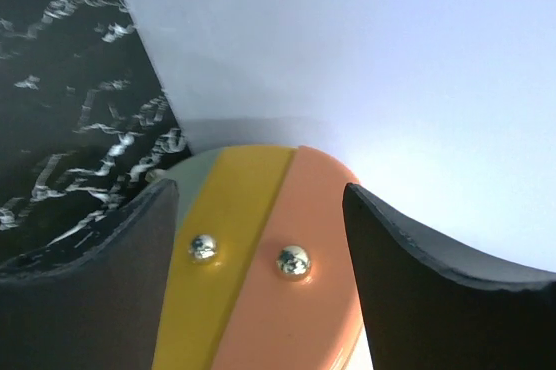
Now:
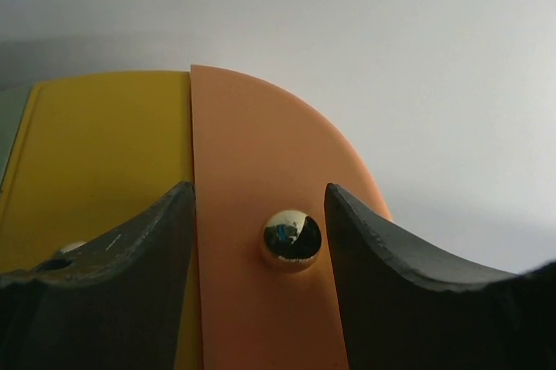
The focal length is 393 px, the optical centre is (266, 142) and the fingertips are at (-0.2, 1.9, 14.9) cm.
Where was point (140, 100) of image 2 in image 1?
[261, 167]
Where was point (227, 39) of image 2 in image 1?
[341, 126]
